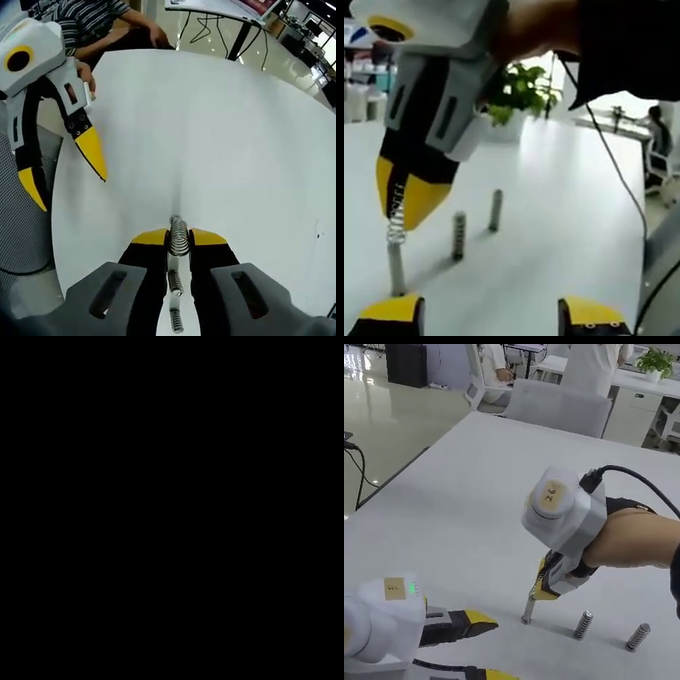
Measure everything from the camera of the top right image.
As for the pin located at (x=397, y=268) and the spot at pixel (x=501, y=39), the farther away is the pin located at (x=397, y=268).
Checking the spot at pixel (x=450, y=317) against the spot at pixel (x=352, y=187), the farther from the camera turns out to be the spot at pixel (x=352, y=187).
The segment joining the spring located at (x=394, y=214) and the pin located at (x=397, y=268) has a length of 5.2 centimetres.
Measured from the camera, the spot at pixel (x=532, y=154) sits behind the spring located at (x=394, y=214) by 64.2 centimetres.
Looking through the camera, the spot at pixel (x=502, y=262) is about 28.2 centimetres away.
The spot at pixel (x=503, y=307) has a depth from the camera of 21.2 centimetres.
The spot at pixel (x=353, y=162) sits 52.9 centimetres from the camera.
